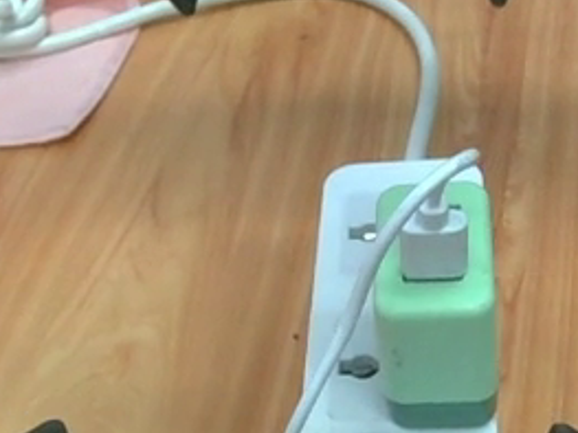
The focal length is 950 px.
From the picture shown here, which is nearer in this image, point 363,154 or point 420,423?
point 420,423

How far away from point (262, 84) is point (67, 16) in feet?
0.364

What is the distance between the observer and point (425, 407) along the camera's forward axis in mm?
217

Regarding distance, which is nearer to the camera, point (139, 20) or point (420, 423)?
point (420, 423)

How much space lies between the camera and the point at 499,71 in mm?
376

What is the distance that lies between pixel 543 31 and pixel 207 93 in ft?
0.453

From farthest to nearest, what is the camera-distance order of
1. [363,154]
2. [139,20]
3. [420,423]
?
[139,20]
[363,154]
[420,423]

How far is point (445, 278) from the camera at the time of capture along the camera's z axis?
197 mm

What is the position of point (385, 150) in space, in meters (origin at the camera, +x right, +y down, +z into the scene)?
(0.035, -0.023, 0.352)

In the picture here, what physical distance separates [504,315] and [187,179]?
0.434 feet

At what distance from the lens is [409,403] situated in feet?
0.711

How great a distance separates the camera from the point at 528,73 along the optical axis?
371 millimetres

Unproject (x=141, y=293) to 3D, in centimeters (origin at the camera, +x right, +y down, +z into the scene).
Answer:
(-4.9, 2.6, 31.8)

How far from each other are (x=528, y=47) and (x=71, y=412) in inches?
8.93

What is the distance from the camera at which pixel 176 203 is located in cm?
34.8

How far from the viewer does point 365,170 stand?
297mm

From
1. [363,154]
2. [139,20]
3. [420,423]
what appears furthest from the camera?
[139,20]

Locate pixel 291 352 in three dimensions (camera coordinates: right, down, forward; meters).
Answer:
(0.001, 0.042, 0.289)

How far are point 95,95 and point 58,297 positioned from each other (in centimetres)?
11.2

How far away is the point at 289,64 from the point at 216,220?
3.69 inches

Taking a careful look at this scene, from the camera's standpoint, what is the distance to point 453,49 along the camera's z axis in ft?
1.280

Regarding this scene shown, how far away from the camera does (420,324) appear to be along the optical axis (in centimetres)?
19.7
